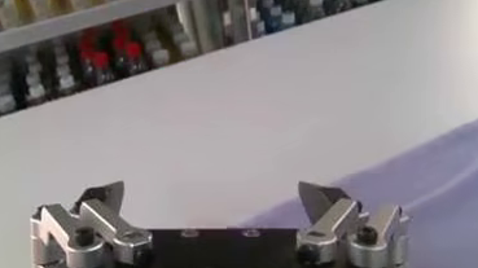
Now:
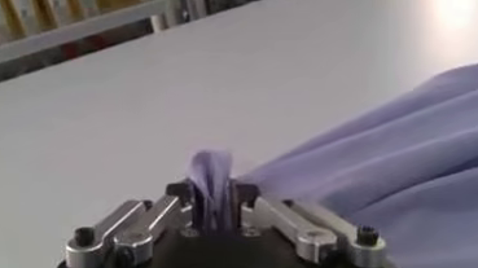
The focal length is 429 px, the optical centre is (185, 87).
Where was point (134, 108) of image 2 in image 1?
[216, 203]
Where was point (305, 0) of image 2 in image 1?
[416, 19]
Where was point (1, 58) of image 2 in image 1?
[8, 45]
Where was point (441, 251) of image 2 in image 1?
out of view
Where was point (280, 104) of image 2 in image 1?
[466, 235]
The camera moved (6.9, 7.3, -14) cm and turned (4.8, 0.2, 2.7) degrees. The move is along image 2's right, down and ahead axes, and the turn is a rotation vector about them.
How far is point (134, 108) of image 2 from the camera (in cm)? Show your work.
Match in image 1: (216, 203)
Lens distortion: small
Corrected for the turn = (216, 203) rotated by (-4.8, -0.2, -2.7) degrees = (222, 241)
Parallax in y = 241 - 108 = 133 px
Pixels from centre = 241 - 87 = 154 px
Depth = (focal length * move down - pixels from centre * move ahead) / parallax = (429 * 7.3 - 154 * (-14)) / 133 = (3131.7 - (-2156)) / 133 = 5287.7 / 133 = 39.8 cm
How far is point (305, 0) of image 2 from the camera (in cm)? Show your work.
Match in image 1: (416, 19)
Lens distortion: small
Corrected for the turn = (416, 19) rotated by (-4.8, -0.2, -2.7) degrees = (409, 45)
Parallax in x = 409 - 305 = 104 px
Pixels from centre = 409 - 185 = 224 px
Depth = (focal length * move right - pixels from centre * move ahead) / parallax = (429 * 6.9 - 224 * (-14)) / 104 = (2960.1 - (-3136)) / 104 = 6096.1 / 104 = 58.6 cm
